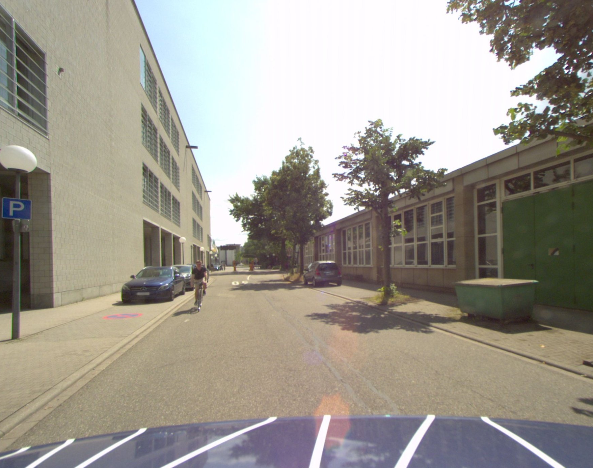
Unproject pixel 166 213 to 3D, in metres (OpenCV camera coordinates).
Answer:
(-12.30, -1.84, 31.50)

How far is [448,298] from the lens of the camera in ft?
37.2

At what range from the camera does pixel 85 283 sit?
14084mm

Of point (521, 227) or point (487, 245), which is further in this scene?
point (487, 245)

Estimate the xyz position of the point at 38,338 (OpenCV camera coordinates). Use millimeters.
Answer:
(-5768, 2397, 7422)

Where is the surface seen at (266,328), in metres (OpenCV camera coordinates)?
(-0.70, 2.37, 7.57)

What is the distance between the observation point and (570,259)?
763 centimetres

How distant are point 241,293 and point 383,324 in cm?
1043

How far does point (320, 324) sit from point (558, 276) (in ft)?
22.6

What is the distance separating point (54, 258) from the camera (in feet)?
39.1

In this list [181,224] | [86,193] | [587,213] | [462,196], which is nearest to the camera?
[587,213]

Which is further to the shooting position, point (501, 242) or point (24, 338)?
point (501, 242)

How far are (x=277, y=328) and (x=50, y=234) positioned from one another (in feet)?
30.7

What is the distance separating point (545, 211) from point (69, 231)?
16.8 m

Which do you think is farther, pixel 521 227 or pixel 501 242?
pixel 501 242

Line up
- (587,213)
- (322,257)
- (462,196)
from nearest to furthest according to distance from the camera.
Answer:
(587,213) → (462,196) → (322,257)

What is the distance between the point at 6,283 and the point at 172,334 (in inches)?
411

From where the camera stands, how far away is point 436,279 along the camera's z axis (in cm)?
1310

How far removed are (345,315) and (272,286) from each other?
13.0 metres

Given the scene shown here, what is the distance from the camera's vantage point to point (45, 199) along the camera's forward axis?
465 inches

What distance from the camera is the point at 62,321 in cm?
940

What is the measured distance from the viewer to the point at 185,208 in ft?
138

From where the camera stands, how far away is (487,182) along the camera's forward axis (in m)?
10.1
